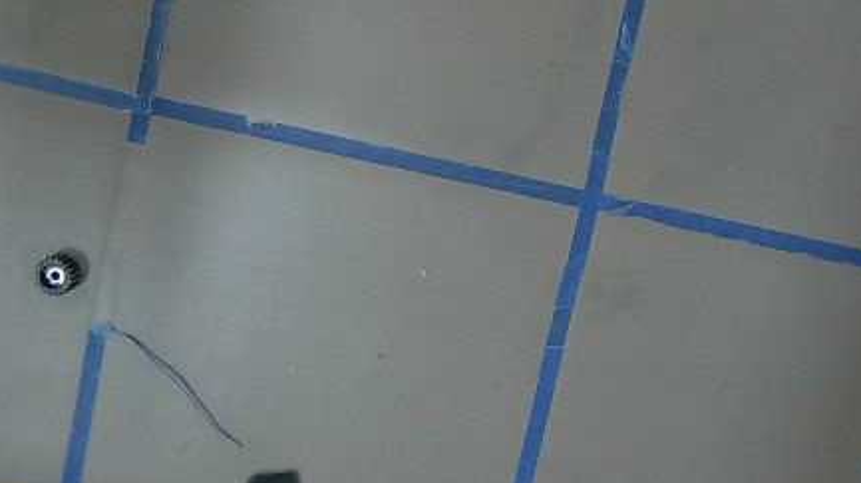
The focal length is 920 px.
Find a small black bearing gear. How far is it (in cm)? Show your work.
Pixel: (60, 273)
Endpoints: (39, 280), (86, 264)
Apparent span = √((86 − 39)² + (280 − 264)²) = 50 px
Real span ≈ 2.5 cm
Distance from the camera = focal length × real span / apparent span = 920 × 2.5 / 50 = 46.0 cm
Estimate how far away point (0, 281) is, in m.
0.503
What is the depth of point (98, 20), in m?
0.489
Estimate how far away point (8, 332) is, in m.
0.506
